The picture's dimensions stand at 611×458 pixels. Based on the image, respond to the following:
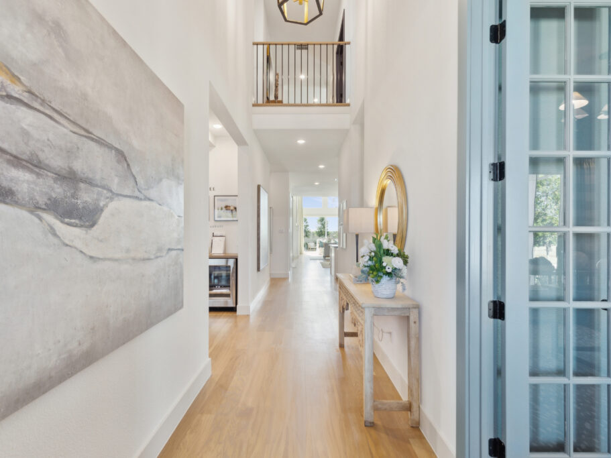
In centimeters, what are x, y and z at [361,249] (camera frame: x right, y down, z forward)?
(41, 15, 241)

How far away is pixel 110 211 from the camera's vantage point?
4.31 ft

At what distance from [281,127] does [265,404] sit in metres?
3.94

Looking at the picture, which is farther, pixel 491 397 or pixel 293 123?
pixel 293 123

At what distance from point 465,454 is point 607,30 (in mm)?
2133

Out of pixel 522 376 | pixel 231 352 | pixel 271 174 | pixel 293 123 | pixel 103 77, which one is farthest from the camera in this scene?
pixel 271 174

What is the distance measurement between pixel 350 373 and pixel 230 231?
336 centimetres

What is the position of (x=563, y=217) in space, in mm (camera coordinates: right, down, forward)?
(1213, -54, 1549)

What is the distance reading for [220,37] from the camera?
311 centimetres

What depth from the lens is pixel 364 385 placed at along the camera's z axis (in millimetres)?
2153

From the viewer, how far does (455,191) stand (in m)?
1.74

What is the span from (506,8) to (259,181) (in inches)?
188

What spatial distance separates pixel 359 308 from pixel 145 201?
5.07ft

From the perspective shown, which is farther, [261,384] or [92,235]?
[261,384]

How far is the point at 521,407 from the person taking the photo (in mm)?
1518

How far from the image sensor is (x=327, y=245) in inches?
495

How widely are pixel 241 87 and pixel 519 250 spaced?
3745 millimetres

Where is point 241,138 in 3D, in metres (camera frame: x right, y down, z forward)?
(-0.88, -1.24, 4.43)

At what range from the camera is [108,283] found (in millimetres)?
1298

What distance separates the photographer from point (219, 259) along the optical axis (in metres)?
4.94

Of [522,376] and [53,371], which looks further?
[522,376]

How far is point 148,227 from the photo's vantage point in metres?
1.63

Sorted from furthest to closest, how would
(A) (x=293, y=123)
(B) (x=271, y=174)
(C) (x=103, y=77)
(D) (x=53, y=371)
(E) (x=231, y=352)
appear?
1. (B) (x=271, y=174)
2. (A) (x=293, y=123)
3. (E) (x=231, y=352)
4. (C) (x=103, y=77)
5. (D) (x=53, y=371)
